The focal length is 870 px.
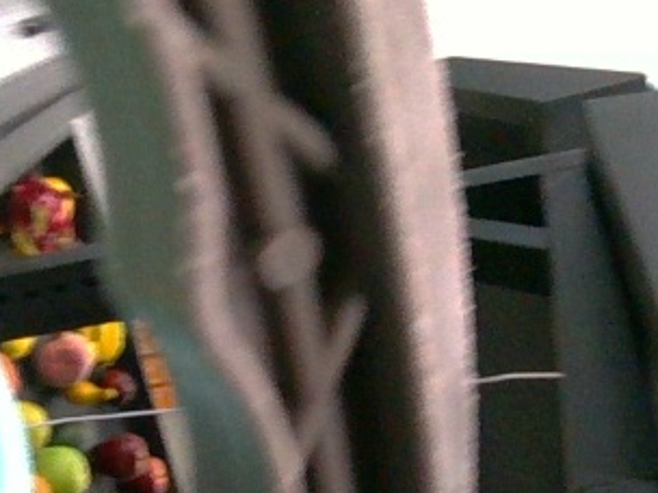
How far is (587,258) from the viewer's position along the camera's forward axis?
1.527 feet

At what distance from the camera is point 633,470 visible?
0.28 metres

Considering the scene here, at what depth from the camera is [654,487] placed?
0.909 feet

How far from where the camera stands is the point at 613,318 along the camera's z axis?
15.51 inches

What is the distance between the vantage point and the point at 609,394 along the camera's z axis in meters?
0.33

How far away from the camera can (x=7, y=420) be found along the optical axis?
0.853 feet
